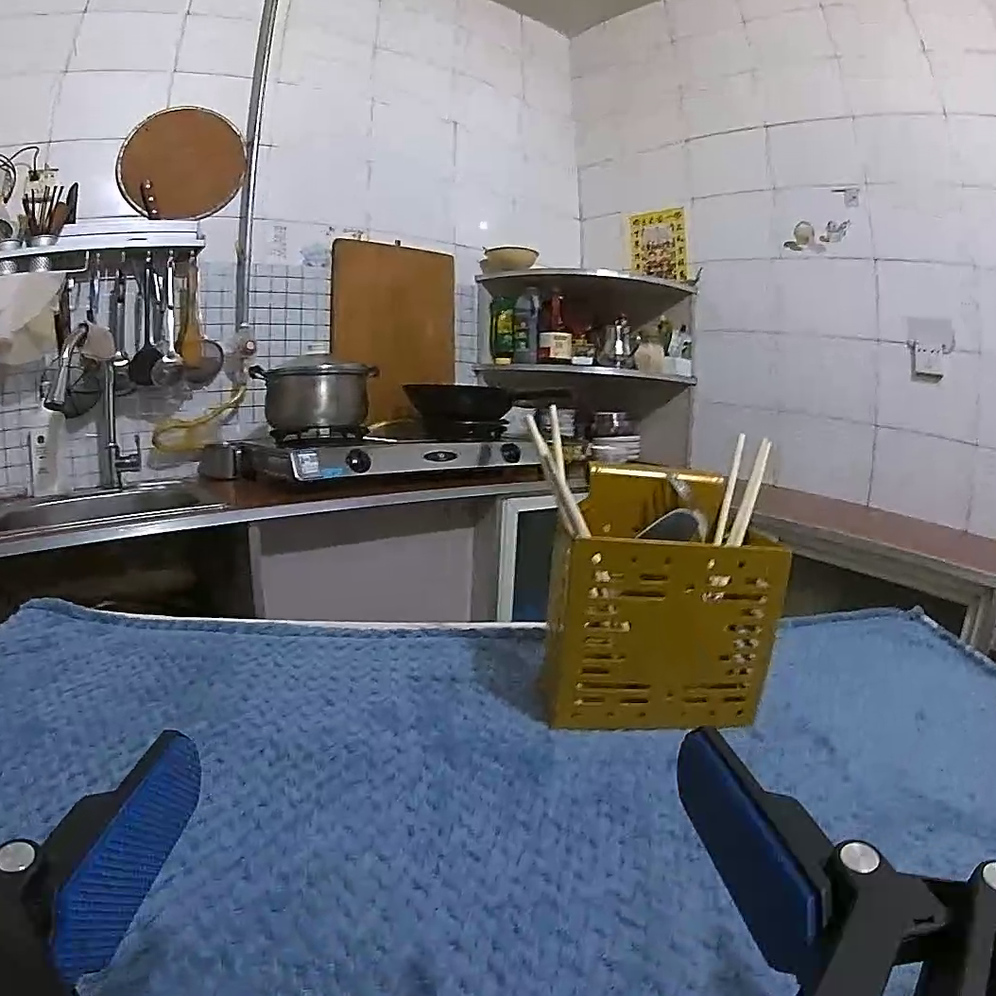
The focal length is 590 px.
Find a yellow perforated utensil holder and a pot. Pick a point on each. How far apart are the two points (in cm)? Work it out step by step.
Yellow perforated utensil holder: at (661, 637), depth ≈ 34.8 cm
Pot: at (317, 395), depth ≈ 124.3 cm
Difference across the image ≈ 59.5 cm
Depth difference = 124.3 - 34.8 = 89.5 cm
Total distance = √(difference across the image² + depth difference²) = √(59.5² + 89.5²) = 107.5 cm
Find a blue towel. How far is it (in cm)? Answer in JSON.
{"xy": [398, 876], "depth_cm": 24.3}
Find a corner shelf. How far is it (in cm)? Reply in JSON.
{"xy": [609, 373], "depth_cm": 171.0}
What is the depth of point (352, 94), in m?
1.398
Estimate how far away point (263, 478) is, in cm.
136.5
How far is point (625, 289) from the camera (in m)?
1.743
